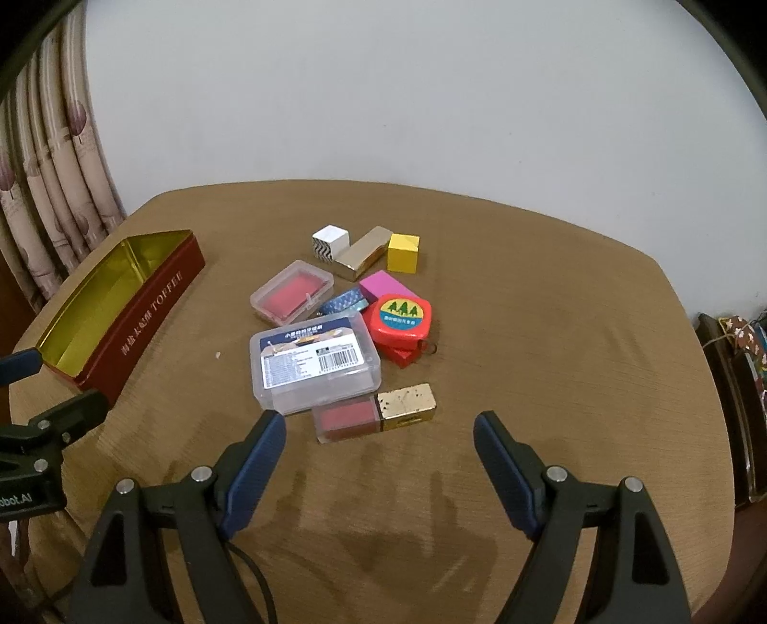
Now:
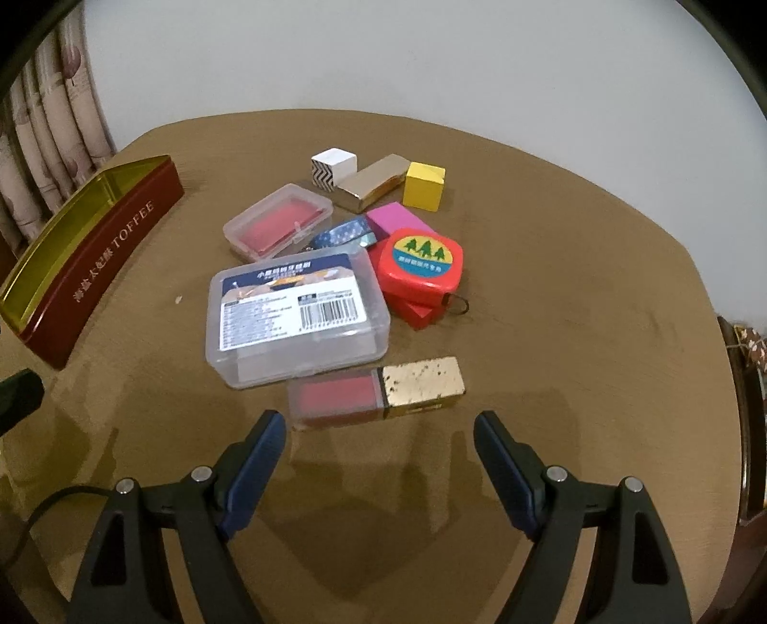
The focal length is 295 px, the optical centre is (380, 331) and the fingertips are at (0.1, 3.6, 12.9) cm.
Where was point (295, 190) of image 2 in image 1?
[302, 265]
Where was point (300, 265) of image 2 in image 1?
[315, 327]
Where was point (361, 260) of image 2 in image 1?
[358, 321]
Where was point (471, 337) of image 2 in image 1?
[443, 371]
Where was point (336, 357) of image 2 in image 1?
[345, 391]
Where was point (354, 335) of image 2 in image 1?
[356, 373]
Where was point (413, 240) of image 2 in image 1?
[394, 302]
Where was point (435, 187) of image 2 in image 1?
[412, 255]
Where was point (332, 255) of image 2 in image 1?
[337, 319]
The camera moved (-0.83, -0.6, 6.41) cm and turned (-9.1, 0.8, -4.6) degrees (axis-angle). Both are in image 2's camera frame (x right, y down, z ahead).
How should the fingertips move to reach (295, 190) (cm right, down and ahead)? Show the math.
In image 1: (302, 265)
Lens distortion: too large to triangulate
Depth ≈ 19.9 cm
Right of the camera ≈ -6.5 cm
Down from the camera ≈ -10.7 cm
Offset = (right, down, depth) − fingertips = (-6.5, -10.7, 19.9) − (0.1, 3.6, 12.9) = (-6.6, -14.3, 7.0) cm
Between the fingers? no
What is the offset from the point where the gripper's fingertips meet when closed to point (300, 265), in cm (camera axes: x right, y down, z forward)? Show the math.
In image 1: (315, 327)
Lens distortion: too large to triangulate
Depth ≈ 14.5 cm
Right of the camera ≈ -4.1 cm
Down from the camera ≈ -3.4 cm
Offset = (right, down, depth) − fingertips = (-4.1, -3.4, 14.5) − (0.1, 3.6, 12.9) = (-4.2, -7.0, 1.6) cm
Between the fingers? no
